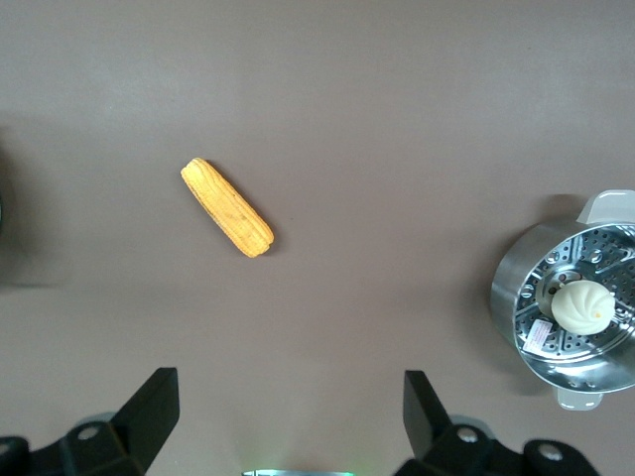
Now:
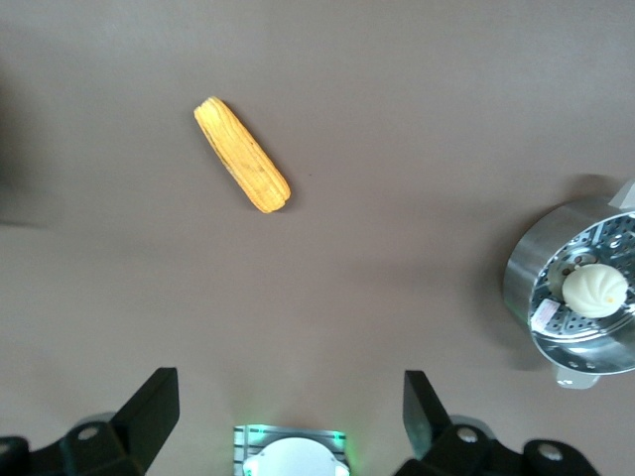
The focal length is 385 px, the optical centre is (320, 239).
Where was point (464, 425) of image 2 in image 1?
on the gripper
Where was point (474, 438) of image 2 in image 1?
on the gripper
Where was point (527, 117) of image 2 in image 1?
[487, 147]
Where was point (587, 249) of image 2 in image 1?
[570, 266]
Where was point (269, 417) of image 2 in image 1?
[276, 461]
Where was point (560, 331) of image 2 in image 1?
[557, 352]
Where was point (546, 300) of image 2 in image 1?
[537, 321]
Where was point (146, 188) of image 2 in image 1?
[144, 244]
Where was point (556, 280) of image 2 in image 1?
[544, 300]
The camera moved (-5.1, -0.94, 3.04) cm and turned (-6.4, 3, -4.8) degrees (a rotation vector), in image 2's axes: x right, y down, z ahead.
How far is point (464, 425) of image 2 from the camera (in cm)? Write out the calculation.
Match in image 1: it moves with the camera, so can't triangulate
Estimated depth ≈ 10.8 cm
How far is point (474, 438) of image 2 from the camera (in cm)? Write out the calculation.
Match in image 1: it moves with the camera, so can't triangulate
Estimated depth ≈ 10.1 cm
